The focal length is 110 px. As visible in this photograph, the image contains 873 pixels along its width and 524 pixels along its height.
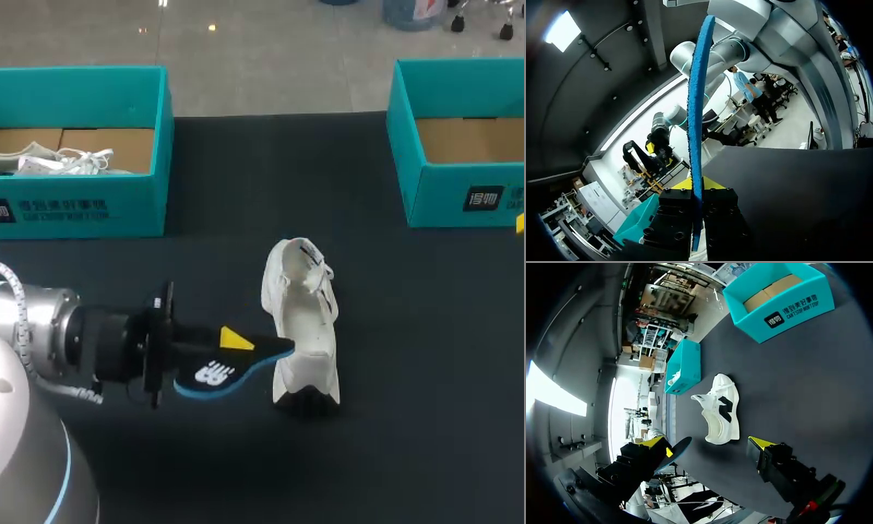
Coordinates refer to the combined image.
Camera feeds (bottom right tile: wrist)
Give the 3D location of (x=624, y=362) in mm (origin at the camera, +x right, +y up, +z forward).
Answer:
(-3690, 1532, 3987)

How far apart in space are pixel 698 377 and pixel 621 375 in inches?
193.83

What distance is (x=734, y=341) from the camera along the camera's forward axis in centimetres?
48.6

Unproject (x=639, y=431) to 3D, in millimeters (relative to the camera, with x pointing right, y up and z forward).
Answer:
(-2671, -1346, 3764)

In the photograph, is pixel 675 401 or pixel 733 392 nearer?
pixel 733 392

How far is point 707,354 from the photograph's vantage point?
0.674 meters

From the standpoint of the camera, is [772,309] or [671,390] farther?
[671,390]

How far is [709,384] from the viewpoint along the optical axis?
0.614m

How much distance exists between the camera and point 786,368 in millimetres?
278

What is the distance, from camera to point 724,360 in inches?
20.90

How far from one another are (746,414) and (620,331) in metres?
4.956

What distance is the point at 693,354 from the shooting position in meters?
0.713

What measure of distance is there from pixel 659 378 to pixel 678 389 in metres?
3.051

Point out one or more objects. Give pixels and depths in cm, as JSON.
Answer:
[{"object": "shoe", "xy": [720, 409], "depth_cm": 40.4}]

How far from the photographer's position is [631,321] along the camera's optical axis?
2.182 metres

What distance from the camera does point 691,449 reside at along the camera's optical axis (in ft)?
2.364

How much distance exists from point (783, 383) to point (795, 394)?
0.051m
